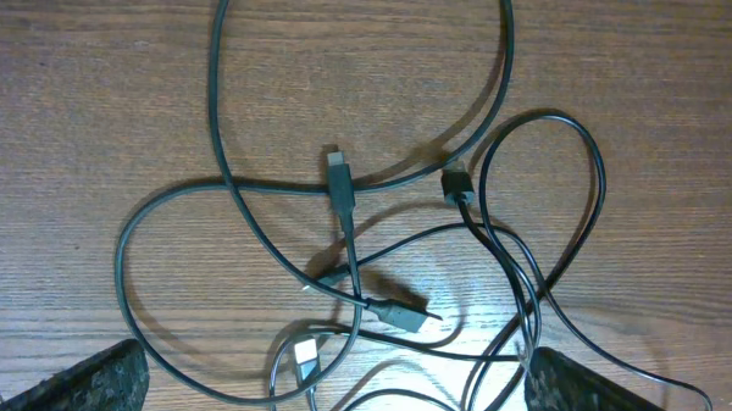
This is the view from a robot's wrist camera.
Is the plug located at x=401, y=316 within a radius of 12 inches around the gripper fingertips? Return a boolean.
true
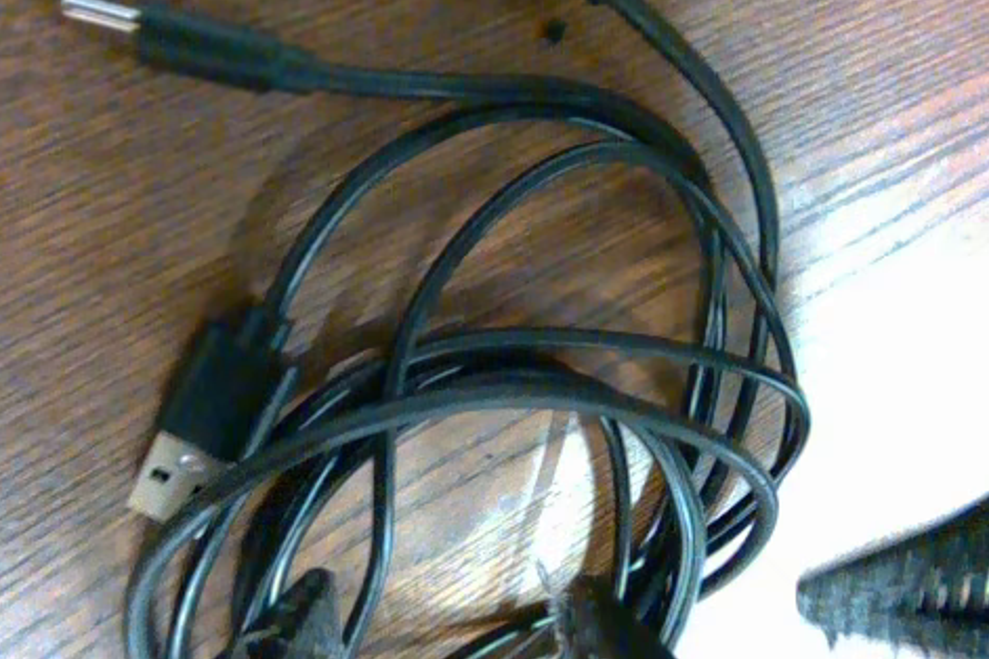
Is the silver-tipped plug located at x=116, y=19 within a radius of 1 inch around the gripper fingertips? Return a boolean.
false
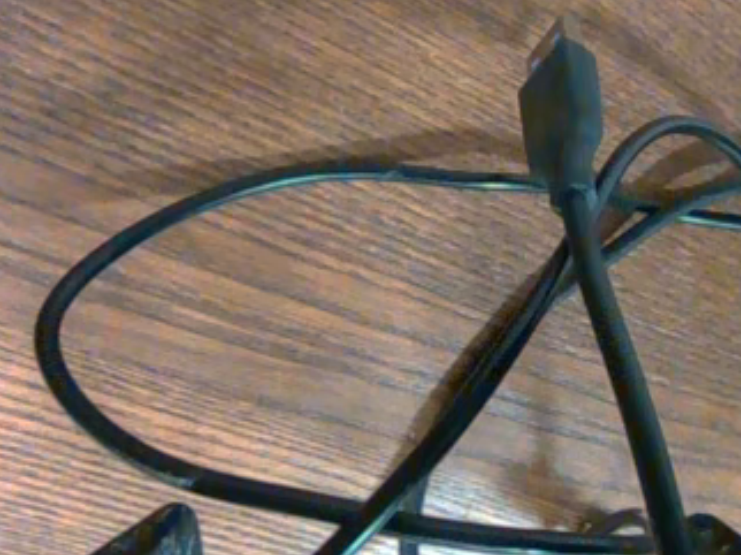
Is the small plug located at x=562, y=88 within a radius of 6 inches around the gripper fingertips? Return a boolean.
true
